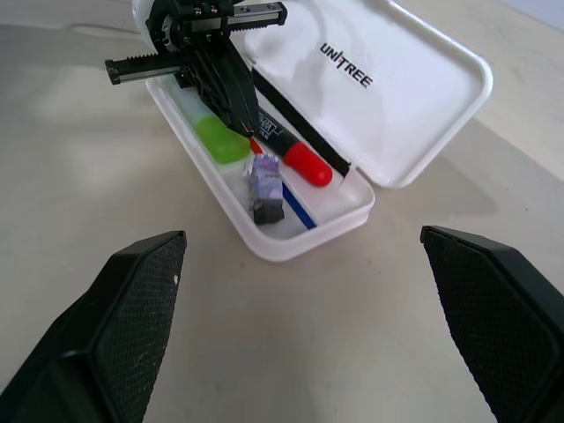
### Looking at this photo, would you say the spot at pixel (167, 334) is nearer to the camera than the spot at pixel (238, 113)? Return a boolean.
True

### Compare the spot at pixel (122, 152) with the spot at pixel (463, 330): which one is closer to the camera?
The spot at pixel (463, 330) sits closer.

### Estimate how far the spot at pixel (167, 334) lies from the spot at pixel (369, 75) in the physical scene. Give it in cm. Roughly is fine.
It's about 19 cm.

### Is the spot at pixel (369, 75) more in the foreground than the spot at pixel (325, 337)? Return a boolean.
False

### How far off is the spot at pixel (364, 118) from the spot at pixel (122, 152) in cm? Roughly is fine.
approx 15 cm

